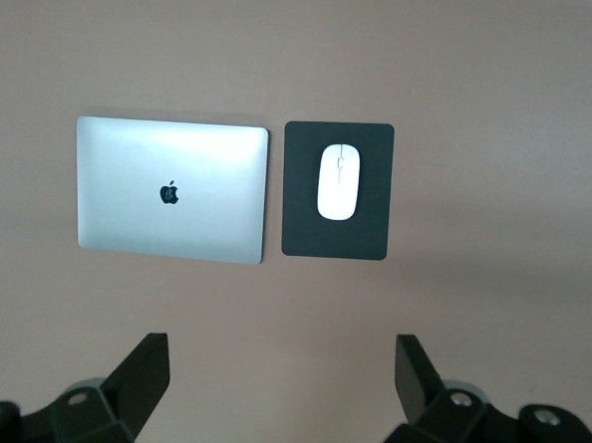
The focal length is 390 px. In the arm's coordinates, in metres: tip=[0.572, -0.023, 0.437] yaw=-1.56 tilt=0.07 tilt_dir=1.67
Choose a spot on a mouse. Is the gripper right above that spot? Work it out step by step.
Mouse: pixel (339, 173)
Going straight down, the gripper lands at: (320, 221)
Gap right in the picture ≈ 0.030 m
Gap up in the picture ≈ 0.074 m
Picture right, in the arm's axes = (cos(yaw), sin(yaw)) = (cos(-1.56), sin(-1.56)) = (0.011, -1.000)
Picture up, in the arm's axes = (-sin(yaw), cos(yaw)) = (1.000, 0.011)
Move = gap right × picture right + gap up × picture up = 0.030 × (0.011, -1.000) + 0.074 × (1.000, 0.011) = (0.074, -0.029) m
Goal = tip + move = (0.572, -0.023) + (0.074, -0.029) = (0.646, -0.052) m
Length of the move = √(0.074² + (-0.029)²) = 0.079 m
Lined up (within 0.02 m)? 0.079 ≥ 0.02, so no
